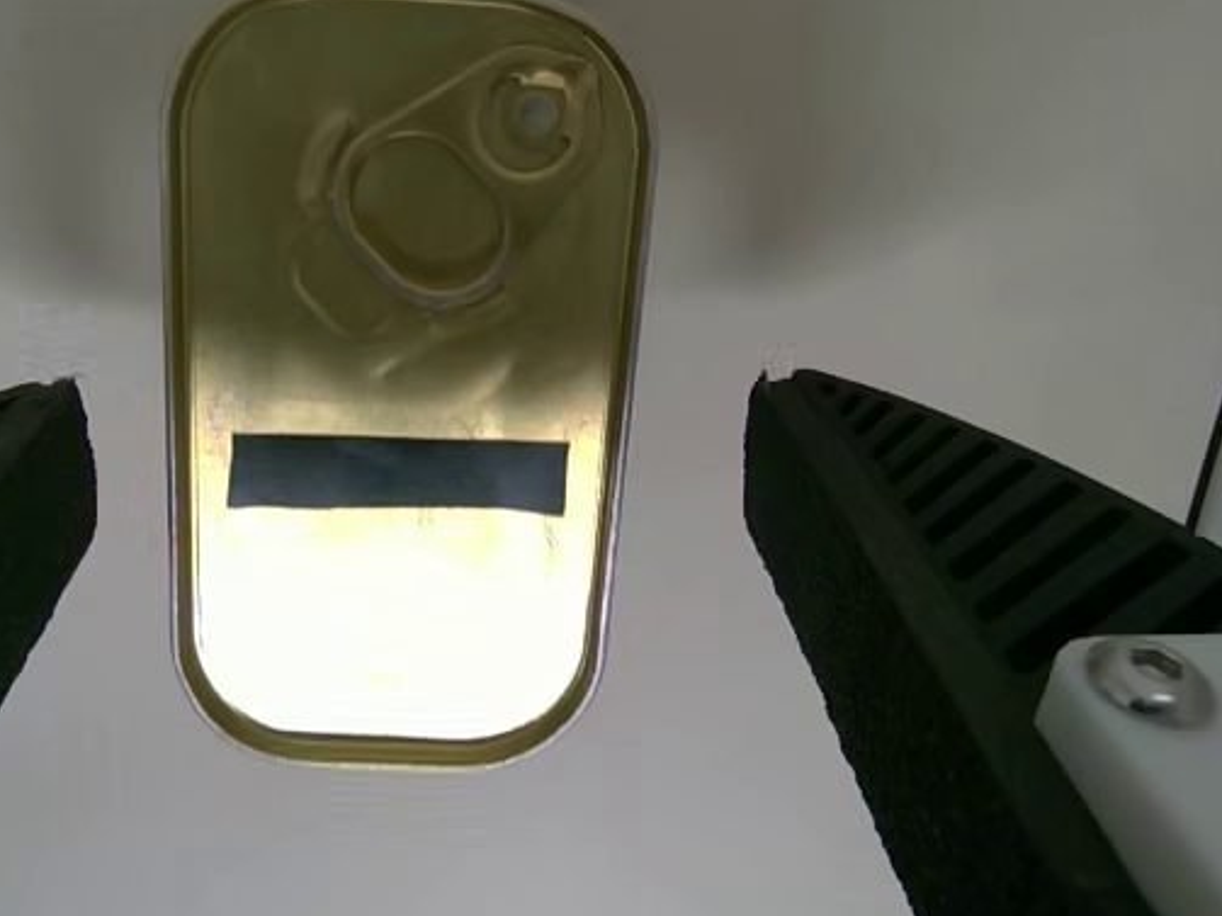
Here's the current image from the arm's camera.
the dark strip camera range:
12.2 centimetres.
